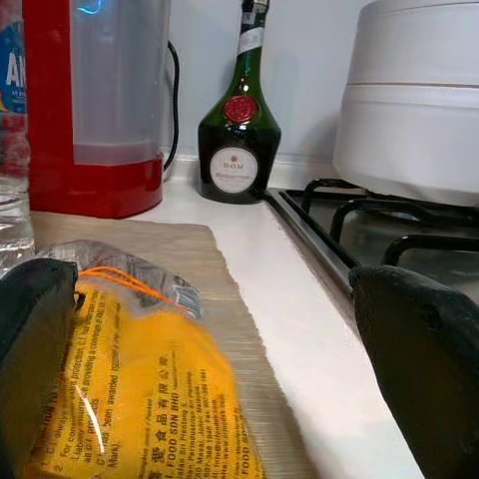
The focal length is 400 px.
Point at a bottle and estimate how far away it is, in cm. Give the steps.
Position in the image: (239, 134)
Edge pixels: (239, 38), (239, 203)
Size in the image = 203 - 38 = 165 px
Real size ≈ 19.3 cm
Depth = focal length · real size / size in the image = 400 · 19.3 / 165 = 46.8 cm
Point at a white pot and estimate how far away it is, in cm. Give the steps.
Position in the image: (427, 144)
Edge pixels: (418, 198), (424, 86)
Size in the image = √((424 - 418)² + (198 - 86)²) = 112 px
Real size ≈ 9.5 cm
Depth = focal length · real size / size in the image = 400 · 9.5 / 112 = 33.9 cm
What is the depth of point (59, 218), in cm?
38.2
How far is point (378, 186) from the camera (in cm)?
37.1
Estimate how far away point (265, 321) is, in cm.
23.7
